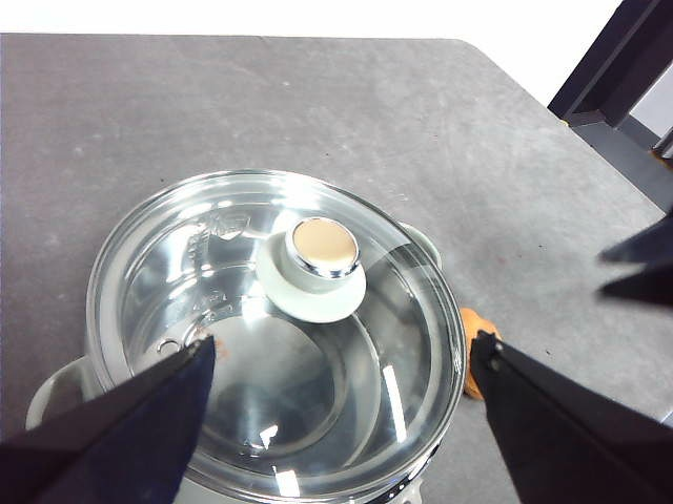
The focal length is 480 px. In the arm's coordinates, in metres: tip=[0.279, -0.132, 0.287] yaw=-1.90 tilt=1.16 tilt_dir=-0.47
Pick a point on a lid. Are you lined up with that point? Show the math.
Lid: at (326, 412)
Where the gripper would land if lowered vertically: below the picture
Error right in the picture: about 0.060 m
Error up in the picture: about 0.103 m
Picture right, in the arm's axes = (cos(yaw), sin(yaw)) = (cos(-1.90), sin(-1.90)) = (-0.323, -0.946)
Picture up, in the arm's axes = (-sin(yaw), cos(yaw)) = (0.946, -0.323)
Move = error right * picture right + error up * picture up = 0.060 * (-0.323, -0.946) + 0.103 * (0.946, -0.323) = (0.078, -0.090) m
New position = tip + move = (0.279, -0.132) + (0.078, -0.090) = (0.357, -0.222) m
Distance to move = sqrt(0.078^2 + (-0.090)^2) = 0.119 m
Lined up (within 0.02 m)? 0.119 >= 0.02, so no
